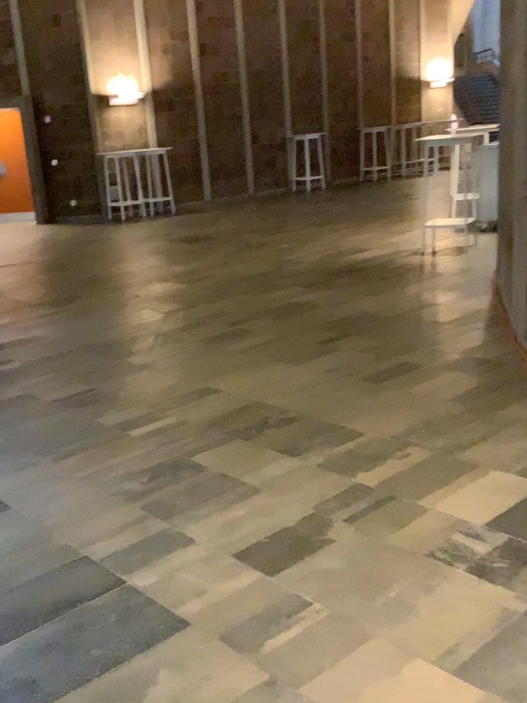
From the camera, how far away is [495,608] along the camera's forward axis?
2.49 meters

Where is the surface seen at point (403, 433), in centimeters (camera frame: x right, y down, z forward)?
(67, 39, 390)

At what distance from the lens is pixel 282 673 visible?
2.26 metres

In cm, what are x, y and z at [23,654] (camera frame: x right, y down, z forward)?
(-72, 90, 240)

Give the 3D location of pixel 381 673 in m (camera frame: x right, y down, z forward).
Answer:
(0.32, 0.88, 2.23)

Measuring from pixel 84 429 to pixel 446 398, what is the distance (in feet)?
6.23

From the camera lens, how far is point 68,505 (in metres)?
3.36

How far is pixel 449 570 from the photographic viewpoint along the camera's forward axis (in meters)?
2.71

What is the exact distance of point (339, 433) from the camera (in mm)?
3952

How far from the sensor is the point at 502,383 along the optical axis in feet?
14.6

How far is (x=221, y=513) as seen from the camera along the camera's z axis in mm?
3217

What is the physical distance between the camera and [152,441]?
399 cm

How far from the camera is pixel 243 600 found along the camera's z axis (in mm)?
2615
